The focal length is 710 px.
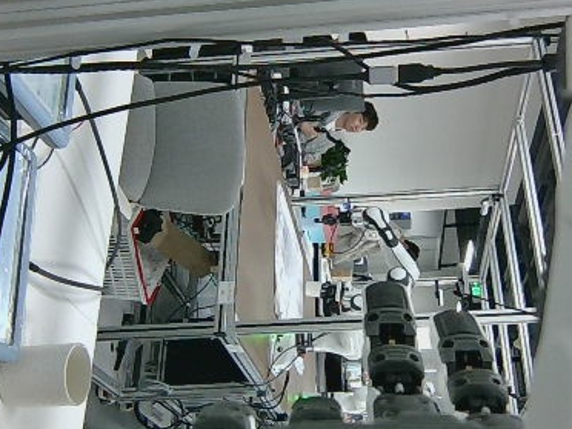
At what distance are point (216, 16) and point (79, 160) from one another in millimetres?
693

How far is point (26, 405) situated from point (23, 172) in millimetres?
313

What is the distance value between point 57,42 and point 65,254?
0.60 metres

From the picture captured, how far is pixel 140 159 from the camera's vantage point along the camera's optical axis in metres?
1.94

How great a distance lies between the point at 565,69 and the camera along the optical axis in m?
0.14

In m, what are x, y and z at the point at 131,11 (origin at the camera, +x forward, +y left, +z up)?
(0.623, 0.132, 0.174)

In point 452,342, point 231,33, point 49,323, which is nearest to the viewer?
point 452,342

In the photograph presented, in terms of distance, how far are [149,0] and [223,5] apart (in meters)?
0.07

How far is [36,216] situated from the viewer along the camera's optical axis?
42.49 inches

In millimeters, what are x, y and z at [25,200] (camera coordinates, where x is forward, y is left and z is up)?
(1001, 356, 19)

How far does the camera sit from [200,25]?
61.6 cm

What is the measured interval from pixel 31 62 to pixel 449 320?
470 mm

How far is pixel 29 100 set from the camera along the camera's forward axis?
872 millimetres

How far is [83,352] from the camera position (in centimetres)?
100.7

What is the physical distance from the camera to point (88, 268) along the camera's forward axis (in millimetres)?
1249

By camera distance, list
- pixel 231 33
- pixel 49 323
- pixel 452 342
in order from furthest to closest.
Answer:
pixel 49 323
pixel 231 33
pixel 452 342

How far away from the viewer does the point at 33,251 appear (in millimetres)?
1062

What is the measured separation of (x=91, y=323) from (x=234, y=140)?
847 millimetres

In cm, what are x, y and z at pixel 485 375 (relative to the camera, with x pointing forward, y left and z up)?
(27.6, -7.8, -6.4)

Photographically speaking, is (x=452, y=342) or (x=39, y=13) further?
(x=39, y=13)

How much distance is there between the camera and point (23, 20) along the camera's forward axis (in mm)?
633

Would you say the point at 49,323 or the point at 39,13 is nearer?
the point at 39,13
